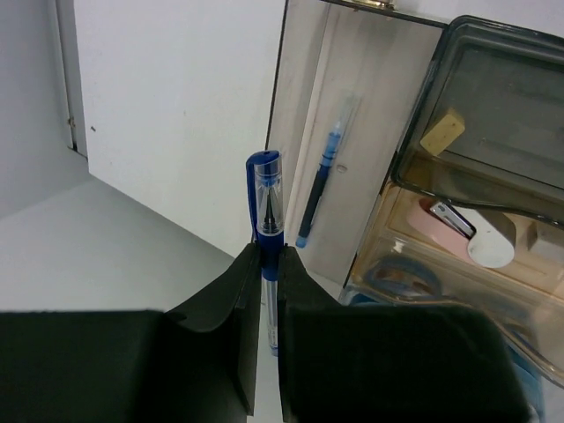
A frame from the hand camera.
> If the camera fired its flash, would the beige eraser at (447, 129) catch less of that light than the blue pen at (265, 163)?
Yes.
> Picture this frame reflected across its horizontal center line. On which side of the blue pen at (265, 163), right or left, does the beige eraser at (447, 129) land?
Right.
> Imagine walking toward the camera from a point far beyond both objects along its line of sight. Which would you reach first, the beige eraser at (447, 129) or the blue pen at (265, 163)?
The beige eraser.
